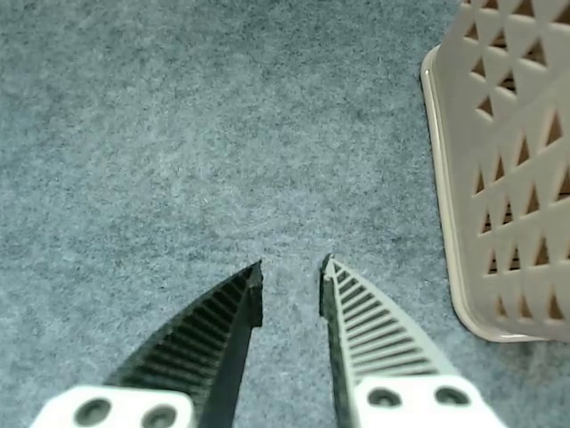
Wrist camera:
1. Please tell me the depth of the basket wall at pixel <499, 178> as seen from the camera. Reply in plain English.
It's about 13.8 centimetres away.
2. depth of the surface at <443, 99>
Reply in plain English.
18.2 centimetres from the camera.
3. i need the depth for the surface at <102, 243>
Reply in plain English.
Maybe 18.6 centimetres.
4. Does the camera see the surface at <560, 325> from a shorter distance than the surface at <61, 279>? Write 1 for yes and 0 for no.
1
5. The surface at <507, 168> — depth? Reply in plain English.
Roughly 13.3 centimetres.
6. Depth of the surface at <534, 185> from the viewer? Reply in plain English.
It's 11.9 centimetres away.
7. distance from camera to the surface at <23, 90>? Reply in plain English.
20.7 centimetres or so.
8. Roughly how far is the surface at <534, 185> from the basket wall at pixel <499, 178> in the actual scene? Reply in plain English.
roughly 2.0 centimetres
